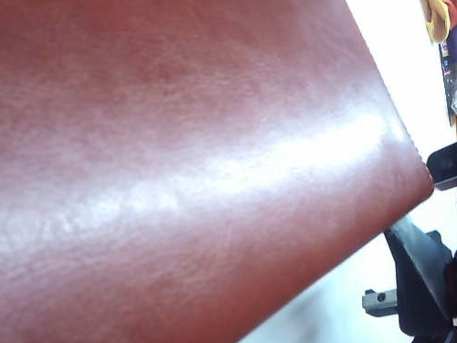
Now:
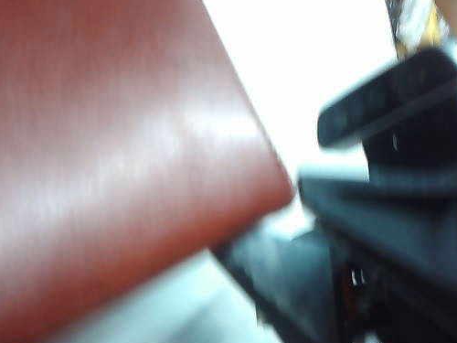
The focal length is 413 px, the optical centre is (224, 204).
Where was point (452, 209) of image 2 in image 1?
out of view
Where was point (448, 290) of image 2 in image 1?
out of view
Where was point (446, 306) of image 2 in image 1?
out of view
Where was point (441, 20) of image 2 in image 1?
out of view
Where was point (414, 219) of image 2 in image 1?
out of view
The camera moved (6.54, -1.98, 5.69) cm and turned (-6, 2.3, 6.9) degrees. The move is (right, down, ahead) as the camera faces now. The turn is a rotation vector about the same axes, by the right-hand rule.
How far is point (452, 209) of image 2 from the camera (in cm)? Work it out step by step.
Same point in image 1: out of view, so can't triangulate
Depth by eye ≈ 13.1 cm
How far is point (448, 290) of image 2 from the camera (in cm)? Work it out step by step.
Same point in image 1: out of view, so can't triangulate
Depth by eye ≈ 11.0 cm
